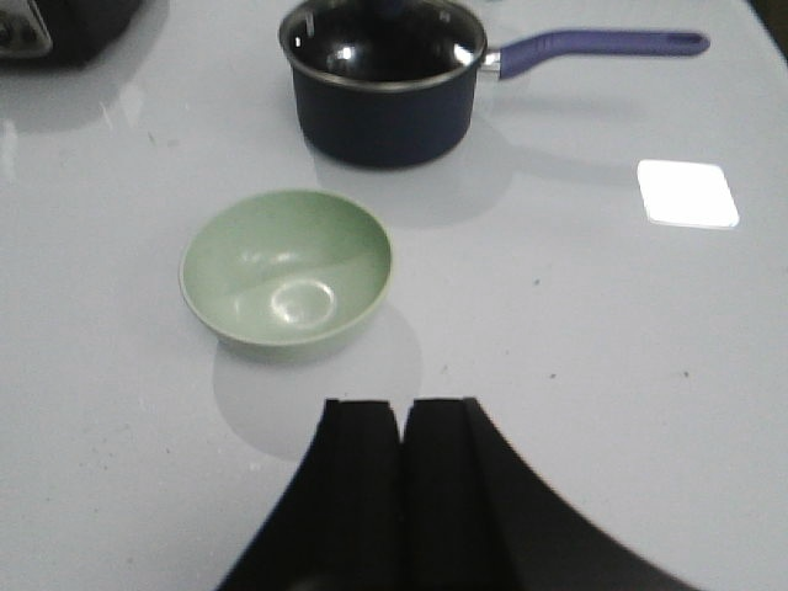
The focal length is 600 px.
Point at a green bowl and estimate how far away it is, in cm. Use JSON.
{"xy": [286, 273], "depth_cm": 45.8}
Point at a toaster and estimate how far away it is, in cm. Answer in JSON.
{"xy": [56, 31], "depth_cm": 56.0}
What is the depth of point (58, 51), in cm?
57.3
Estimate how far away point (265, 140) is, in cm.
55.4
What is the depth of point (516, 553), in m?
0.073
